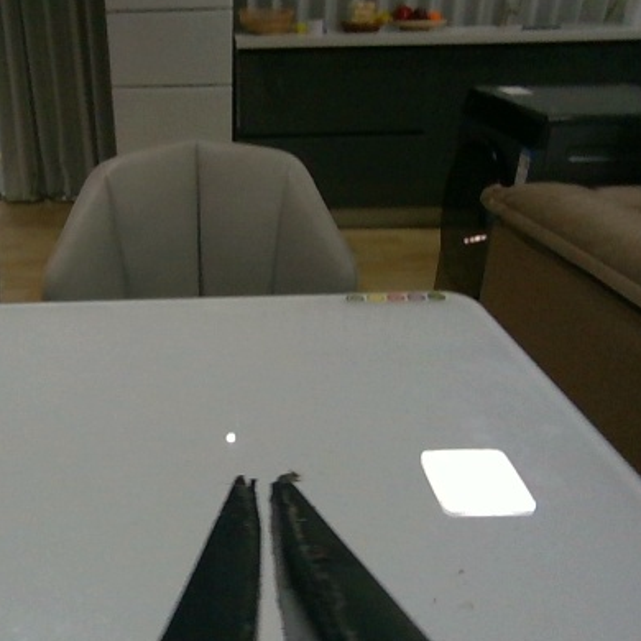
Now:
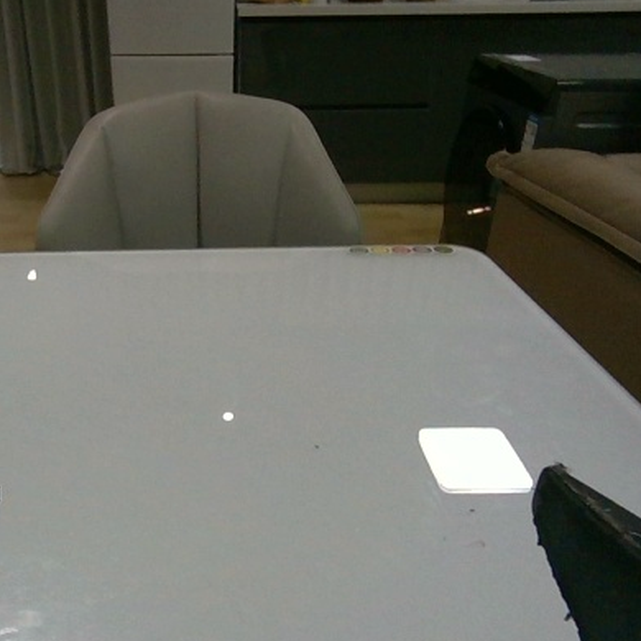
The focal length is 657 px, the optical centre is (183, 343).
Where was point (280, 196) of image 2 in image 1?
[278, 243]
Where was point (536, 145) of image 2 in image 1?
[529, 178]
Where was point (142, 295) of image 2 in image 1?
[145, 346]
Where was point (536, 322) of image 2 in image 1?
[525, 373]
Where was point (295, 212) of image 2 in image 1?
[292, 259]
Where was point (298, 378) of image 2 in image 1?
[296, 434]
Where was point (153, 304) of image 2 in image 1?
[156, 356]
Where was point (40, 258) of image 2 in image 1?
[46, 308]
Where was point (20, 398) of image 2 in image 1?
[30, 457]
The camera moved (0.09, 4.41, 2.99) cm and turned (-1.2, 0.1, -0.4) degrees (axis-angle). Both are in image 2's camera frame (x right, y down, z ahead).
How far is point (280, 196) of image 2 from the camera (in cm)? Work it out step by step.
In image 1: (278, 243)
Lens distortion: small
Without the rotation = (278, 243) rotated by (1.2, -0.1, 0.4) degrees = (278, 230)
Parallax in y = 230 - 196 = 34 px
Pixels from centre = 230 - 343 = -113 px
Depth = (focal length · move down - pixels from centre · move ahead) / parallax = (657 · 4.41 - (-113) · 2.99) / 34 = (2897.37 - (-337.87)) / 34 = 3235.24 / 34 = 95.2 cm
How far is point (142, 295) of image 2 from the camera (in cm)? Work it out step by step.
In image 1: (145, 346)
Lens distortion: small
Without the rotation = (145, 346) rotated by (1.2, -0.1, 0.4) degrees = (144, 332)
Parallax in y = 332 - 295 = 37 px
Pixels from centre = 332 - 343 = -11 px
Depth = (focal length · move down - pixels from centre · move ahead) / parallax = (657 · 4.41 - (-11) · 2.99) / 37 = (2897.37 - (-32.89)) / 37 = 2930.26 / 37 = 79.2 cm
